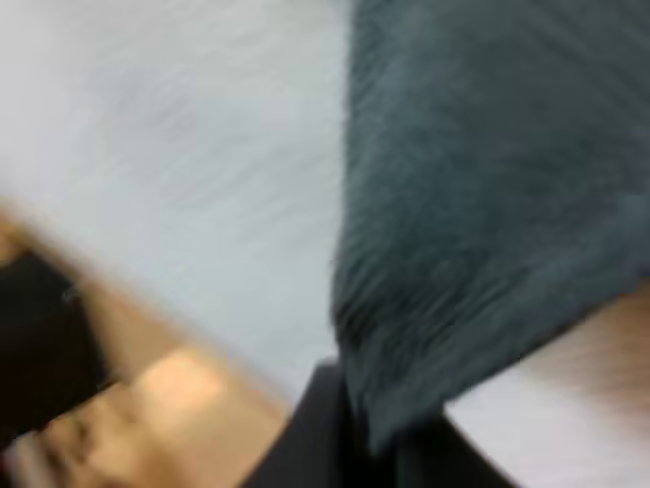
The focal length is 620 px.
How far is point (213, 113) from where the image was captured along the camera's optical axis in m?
0.152

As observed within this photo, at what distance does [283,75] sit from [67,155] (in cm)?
13.5

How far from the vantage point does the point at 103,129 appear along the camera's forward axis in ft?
0.658

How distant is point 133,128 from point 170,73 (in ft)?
0.110

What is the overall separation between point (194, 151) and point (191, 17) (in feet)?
0.119

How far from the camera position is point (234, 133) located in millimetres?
150

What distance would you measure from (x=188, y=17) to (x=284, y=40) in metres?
0.033

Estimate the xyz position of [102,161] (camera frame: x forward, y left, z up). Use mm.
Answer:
(211, 78, 31)

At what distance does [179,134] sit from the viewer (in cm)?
16.9

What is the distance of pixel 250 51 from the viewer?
0.133 metres

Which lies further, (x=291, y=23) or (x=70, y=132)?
(x=70, y=132)

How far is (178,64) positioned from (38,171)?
13.7 centimetres

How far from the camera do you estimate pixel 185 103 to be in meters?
0.160

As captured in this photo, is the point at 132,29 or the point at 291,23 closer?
the point at 291,23

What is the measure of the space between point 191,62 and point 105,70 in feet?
0.152

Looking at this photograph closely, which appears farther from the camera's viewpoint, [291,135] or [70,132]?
[70,132]

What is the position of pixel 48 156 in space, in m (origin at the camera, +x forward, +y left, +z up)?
(0.245, 0.112, 0.038)

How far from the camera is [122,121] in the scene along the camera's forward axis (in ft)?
0.619

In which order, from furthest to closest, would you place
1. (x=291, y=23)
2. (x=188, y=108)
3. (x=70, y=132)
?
1. (x=70, y=132)
2. (x=188, y=108)
3. (x=291, y=23)

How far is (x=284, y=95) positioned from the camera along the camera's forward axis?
0.427 feet

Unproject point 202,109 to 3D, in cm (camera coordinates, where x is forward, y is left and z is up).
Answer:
(15.5, 3.2, 3.6)

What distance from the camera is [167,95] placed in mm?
164

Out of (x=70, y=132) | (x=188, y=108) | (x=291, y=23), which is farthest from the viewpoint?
(x=70, y=132)
